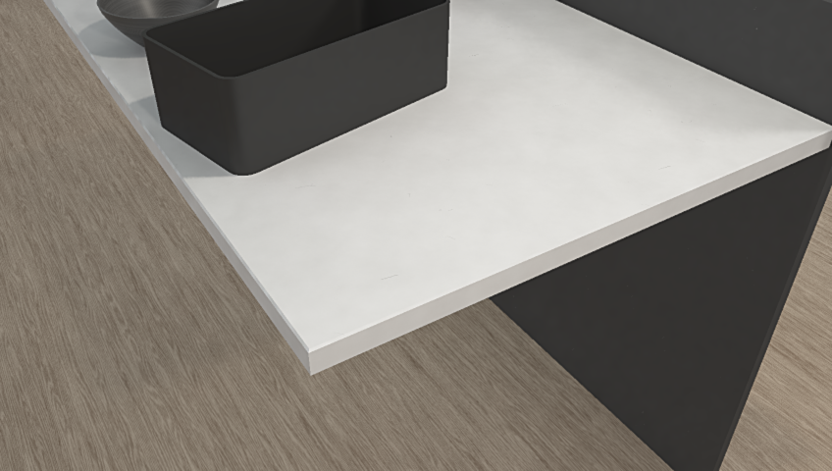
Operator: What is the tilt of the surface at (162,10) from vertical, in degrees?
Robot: Around 40°.
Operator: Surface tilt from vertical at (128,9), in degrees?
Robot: Around 36°.
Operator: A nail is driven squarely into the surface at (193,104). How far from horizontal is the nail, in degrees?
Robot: Around 0°.
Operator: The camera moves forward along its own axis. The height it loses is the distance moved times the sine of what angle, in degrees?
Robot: Around 37°.
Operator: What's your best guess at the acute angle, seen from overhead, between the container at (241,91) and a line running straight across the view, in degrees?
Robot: Around 45°.
